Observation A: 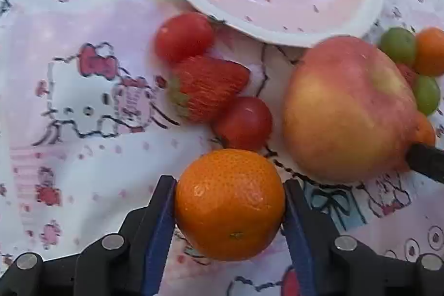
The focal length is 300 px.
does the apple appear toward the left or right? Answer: right
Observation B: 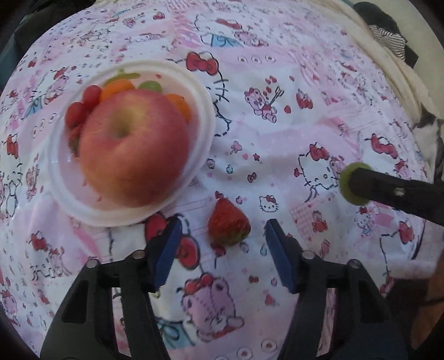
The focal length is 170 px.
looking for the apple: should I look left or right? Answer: left
